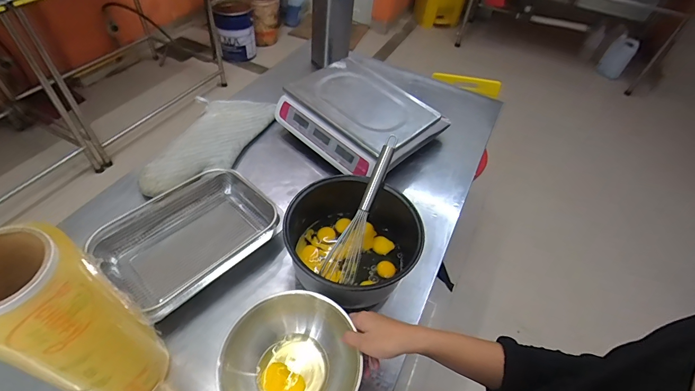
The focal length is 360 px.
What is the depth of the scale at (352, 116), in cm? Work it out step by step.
Endpoints: (275, 113), (450, 124)
Actual span ~ 45.2 cm
Span in pixels = sqrt((450 - 275)**2 + (124 - 113)**2) = 175 px
Distance from the camera = focal length * actual span / span in pixels = 360 * 45.2 / 175 = 93.0 cm
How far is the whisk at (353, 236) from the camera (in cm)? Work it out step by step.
Endpoints: (395, 137), (325, 278)
Actual span ~ 30.0 cm
Span in pixels = sqrt((395 - 325)**2 + (278 - 137)**2) = 157 px
Distance from the camera = focal length * actual span / span in pixels = 360 * 30.0 / 157 = 68.8 cm
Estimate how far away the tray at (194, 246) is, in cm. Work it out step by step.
Endpoints: (114, 285), (252, 183)
Actual span ~ 33.3 cm
Span in pixels = sqrt((252 - 114)**2 + (285 - 183)**2) = 172 px
Distance from the camera = focal length * actual span / span in pixels = 360 * 33.3 / 172 = 69.7 cm
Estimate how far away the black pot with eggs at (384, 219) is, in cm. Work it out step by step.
Endpoints: (283, 242), (425, 242)
Actual span ~ 25.9 cm
Span in pixels = 425 - 283 = 142 px
Distance from the camera = focal length * actual span / span in pixels = 360 * 25.9 / 142 = 65.7 cm
